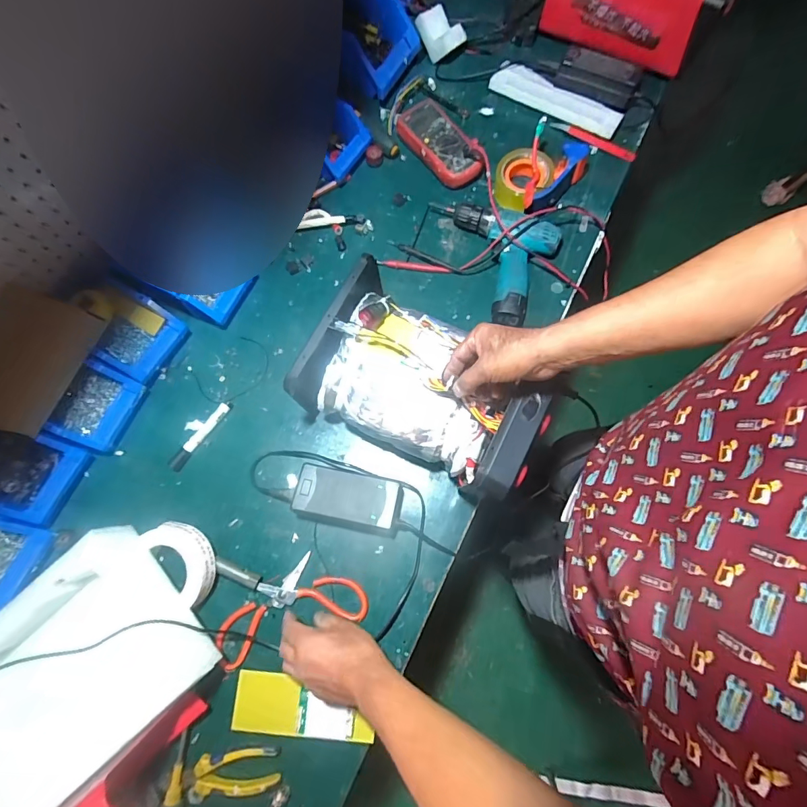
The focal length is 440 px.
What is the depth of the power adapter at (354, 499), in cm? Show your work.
Edges: (294, 488), (400, 511)
Real size ≈ 15.8 cm
Size in the image = √((400 − 294)² + (511 − 488)²) = 108 px
Distance from the camera = focal length × real size ÷ size in the image = 440 × 15.8 ÷ 108 = 64.4 cm
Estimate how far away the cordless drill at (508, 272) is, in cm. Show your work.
Edges: (432, 206), (521, 326)
Real size ≈ 25.3 cm
Size in the image = √((521 − 432)² + (326 − 206)²) = 149 px
Distance from the camera = focal length × real size ÷ size in the image = 440 × 25.3 ÷ 149 = 74.7 cm
